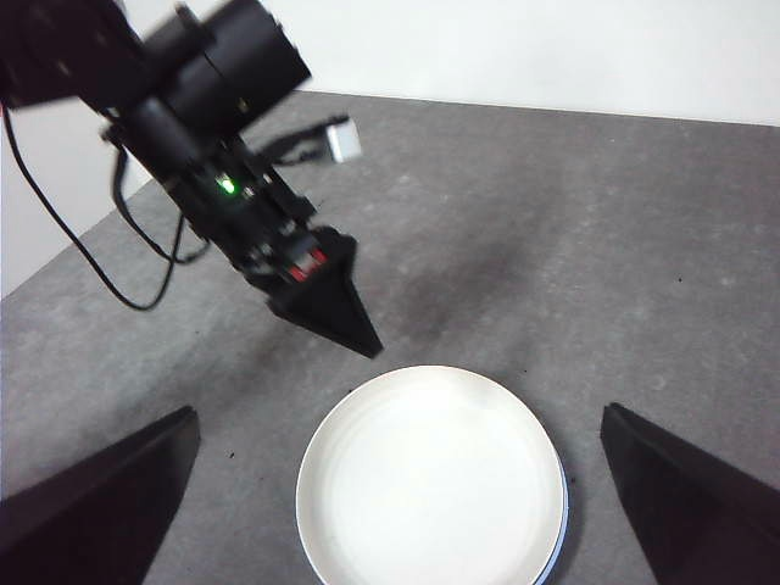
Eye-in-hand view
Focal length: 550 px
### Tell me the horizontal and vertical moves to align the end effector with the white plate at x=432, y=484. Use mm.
26 to the right and 234 down

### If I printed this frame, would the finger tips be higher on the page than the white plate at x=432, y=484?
Yes

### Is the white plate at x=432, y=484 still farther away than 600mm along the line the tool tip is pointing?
No

